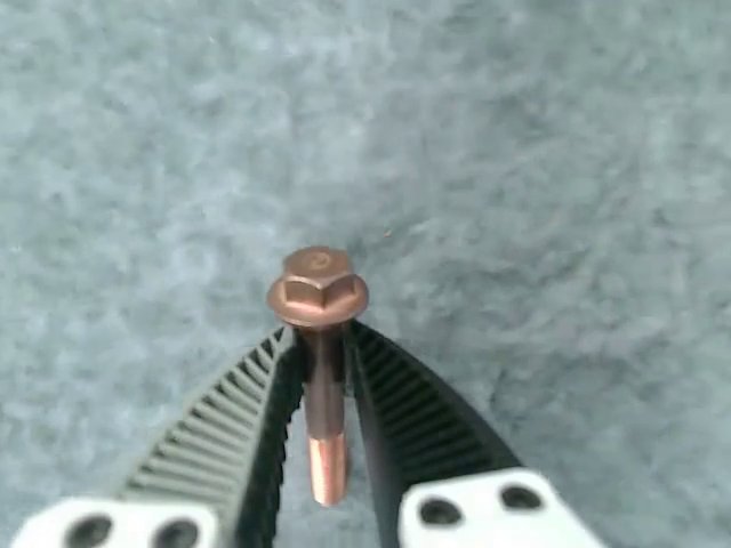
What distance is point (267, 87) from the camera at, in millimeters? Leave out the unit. 137
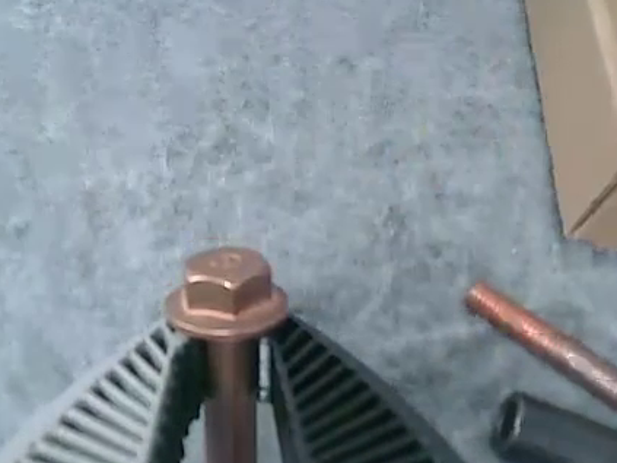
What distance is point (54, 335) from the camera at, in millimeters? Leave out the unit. 168
